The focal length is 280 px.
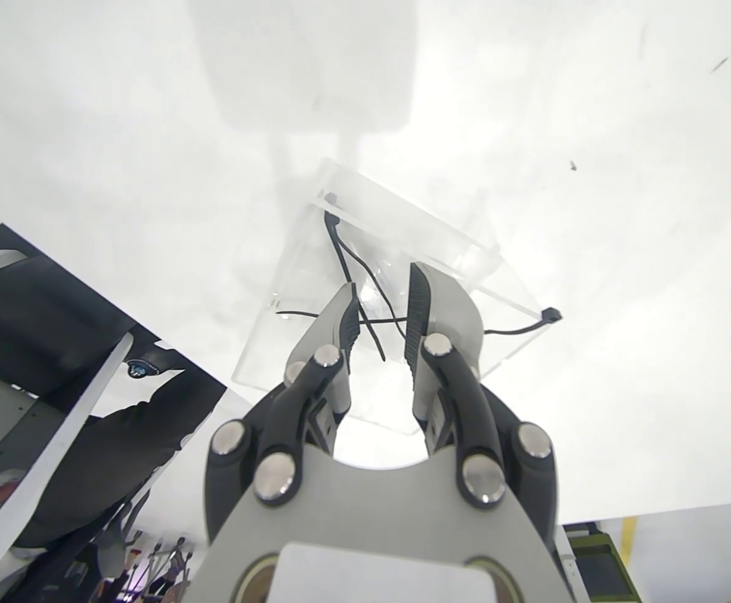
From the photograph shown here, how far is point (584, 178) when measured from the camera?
0.101 metres

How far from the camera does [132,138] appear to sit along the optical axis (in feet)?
0.350

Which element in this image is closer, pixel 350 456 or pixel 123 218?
pixel 123 218

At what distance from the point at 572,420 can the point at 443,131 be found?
23.5 cm

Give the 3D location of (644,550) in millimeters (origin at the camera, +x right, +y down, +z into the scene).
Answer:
(2437, 2152, 2381)

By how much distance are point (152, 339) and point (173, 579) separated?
4315 mm

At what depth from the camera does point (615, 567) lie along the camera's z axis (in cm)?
182.2

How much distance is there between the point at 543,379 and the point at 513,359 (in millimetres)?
32

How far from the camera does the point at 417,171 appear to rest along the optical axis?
0.105 m

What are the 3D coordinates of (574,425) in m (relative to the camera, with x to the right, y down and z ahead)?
(0.166, 0.097, 0.215)

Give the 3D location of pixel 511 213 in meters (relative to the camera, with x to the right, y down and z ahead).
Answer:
(0.064, -0.038, 0.113)

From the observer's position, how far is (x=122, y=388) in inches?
48.34

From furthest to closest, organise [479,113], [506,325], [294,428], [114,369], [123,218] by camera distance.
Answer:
[114,369] > [506,325] > [123,218] > [479,113] > [294,428]

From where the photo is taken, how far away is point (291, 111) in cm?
9.6

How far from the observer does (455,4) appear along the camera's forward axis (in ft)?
0.244

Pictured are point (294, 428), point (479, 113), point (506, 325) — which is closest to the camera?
point (294, 428)

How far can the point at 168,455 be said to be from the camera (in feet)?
2.294

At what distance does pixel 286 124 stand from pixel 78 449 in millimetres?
838

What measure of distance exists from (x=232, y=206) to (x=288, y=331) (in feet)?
0.252

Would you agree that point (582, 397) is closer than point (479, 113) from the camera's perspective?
No

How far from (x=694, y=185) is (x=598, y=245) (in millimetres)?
38

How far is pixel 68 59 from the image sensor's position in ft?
0.302

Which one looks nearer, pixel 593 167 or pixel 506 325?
pixel 593 167
